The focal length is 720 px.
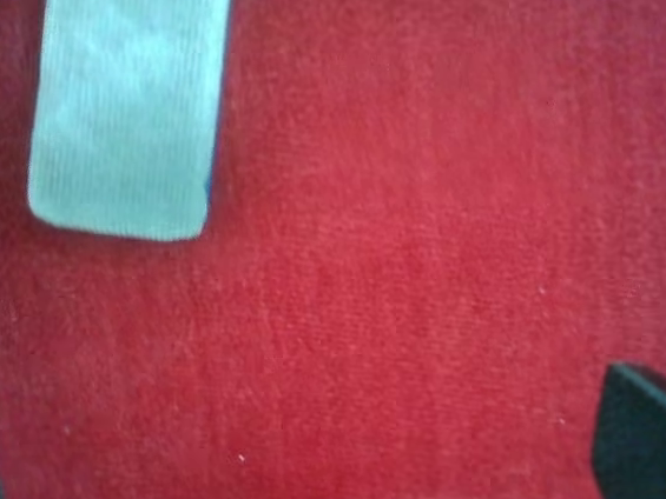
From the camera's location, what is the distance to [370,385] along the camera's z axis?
10.67 inches

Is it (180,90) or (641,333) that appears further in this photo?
(641,333)

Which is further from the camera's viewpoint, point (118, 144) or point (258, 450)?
point (258, 450)

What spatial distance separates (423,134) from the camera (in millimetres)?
264

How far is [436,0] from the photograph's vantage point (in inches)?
10.26

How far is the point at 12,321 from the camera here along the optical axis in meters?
0.258

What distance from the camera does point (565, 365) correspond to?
10.89 inches

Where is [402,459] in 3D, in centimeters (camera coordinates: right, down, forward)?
(2.7, 8.0, 27.4)

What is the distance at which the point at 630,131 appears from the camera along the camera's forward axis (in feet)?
0.889

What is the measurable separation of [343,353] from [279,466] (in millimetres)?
49

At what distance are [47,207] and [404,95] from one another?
0.419 feet

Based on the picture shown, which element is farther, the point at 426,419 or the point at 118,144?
the point at 426,419

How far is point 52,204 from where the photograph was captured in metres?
0.232

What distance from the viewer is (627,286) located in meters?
0.276

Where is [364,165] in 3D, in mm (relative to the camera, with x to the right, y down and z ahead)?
(12, -31, 264)

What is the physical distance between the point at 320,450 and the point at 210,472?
1.64 inches

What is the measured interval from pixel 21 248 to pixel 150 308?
0.049 metres

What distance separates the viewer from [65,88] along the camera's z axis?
228 mm

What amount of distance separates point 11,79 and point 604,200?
0.706 feet

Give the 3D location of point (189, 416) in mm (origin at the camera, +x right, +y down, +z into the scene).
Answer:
(-53, 62, 266)

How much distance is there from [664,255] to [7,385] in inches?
9.70
